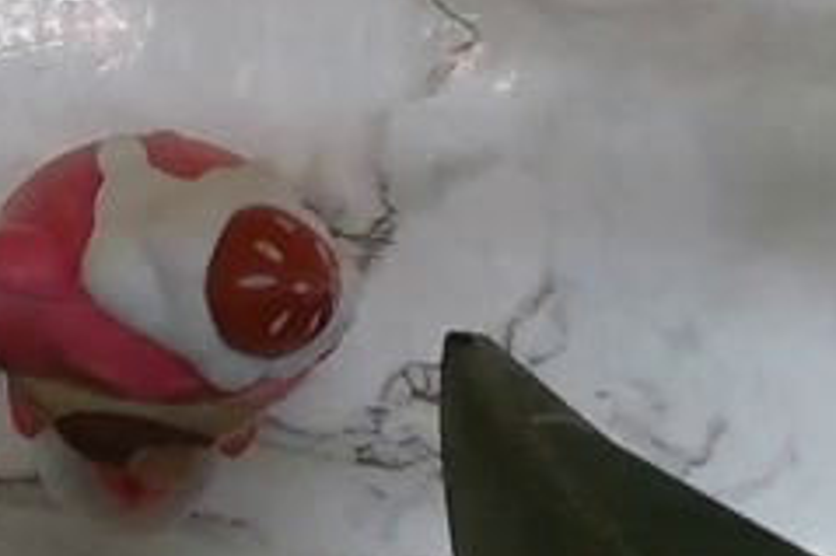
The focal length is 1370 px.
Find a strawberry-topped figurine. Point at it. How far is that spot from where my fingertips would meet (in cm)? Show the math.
Where the fingertips would meet: pixel (209, 371), depth ≈ 14.9 cm
Strawberry-topped figurine: pixel (155, 288), depth ≈ 13.5 cm
Forward = object depth - fingertip depth = 13.5 - 14.9 = -1.4 cm
Right of the fingertips ≈ -0.5 cm
Down from the fingertips ≈ -1.0 cm
Straight-line distance = √(forward² + right² + down²) = √((-1.4)² + (-0.5)² + (-1.0)²) = 1.8 cm
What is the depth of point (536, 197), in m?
0.187
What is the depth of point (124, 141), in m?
0.150
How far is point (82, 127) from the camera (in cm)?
18.0
